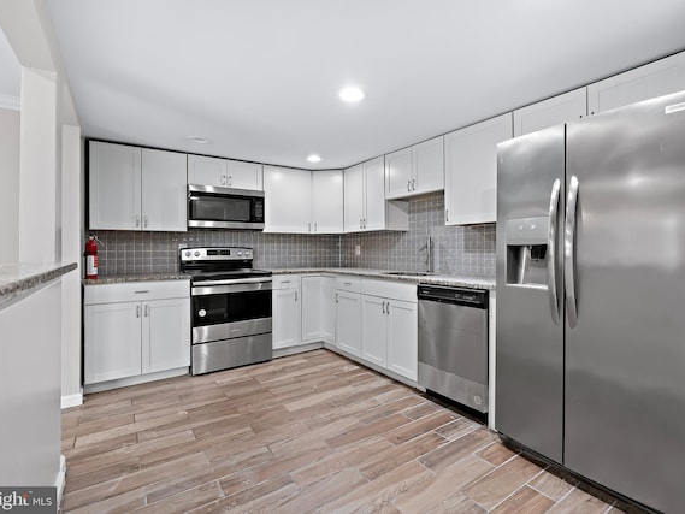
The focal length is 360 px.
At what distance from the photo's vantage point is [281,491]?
5.93 ft

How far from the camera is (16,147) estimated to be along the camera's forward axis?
3.28 metres

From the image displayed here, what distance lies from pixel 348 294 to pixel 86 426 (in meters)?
2.36

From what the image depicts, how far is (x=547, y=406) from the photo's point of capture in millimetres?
1903

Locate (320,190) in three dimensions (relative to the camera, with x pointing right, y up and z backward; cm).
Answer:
(-27, 84, -466)

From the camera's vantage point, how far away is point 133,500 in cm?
177

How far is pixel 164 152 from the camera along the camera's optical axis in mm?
3755

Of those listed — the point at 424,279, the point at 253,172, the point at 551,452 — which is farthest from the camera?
the point at 253,172

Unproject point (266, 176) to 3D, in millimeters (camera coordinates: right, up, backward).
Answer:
(-883, 949, -4339)

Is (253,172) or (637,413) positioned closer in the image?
(637,413)

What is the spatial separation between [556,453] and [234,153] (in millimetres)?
3730

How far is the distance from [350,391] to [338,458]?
97 centimetres

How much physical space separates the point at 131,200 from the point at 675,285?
13.4 feet

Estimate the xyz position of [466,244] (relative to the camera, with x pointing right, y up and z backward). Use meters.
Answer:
(1.15, 0.11, -3.33)

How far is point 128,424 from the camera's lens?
8.41 ft

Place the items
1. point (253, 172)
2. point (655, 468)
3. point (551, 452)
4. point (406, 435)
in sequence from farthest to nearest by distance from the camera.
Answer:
point (253, 172)
point (406, 435)
point (551, 452)
point (655, 468)

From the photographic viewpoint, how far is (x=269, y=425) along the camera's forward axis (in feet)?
8.20

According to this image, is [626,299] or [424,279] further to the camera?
[424,279]

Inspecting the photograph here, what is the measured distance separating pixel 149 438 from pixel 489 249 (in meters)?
2.86

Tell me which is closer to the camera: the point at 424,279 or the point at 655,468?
the point at 655,468

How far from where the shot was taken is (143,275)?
11.8 ft

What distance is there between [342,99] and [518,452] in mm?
2499

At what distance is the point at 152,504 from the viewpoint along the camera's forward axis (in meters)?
1.73
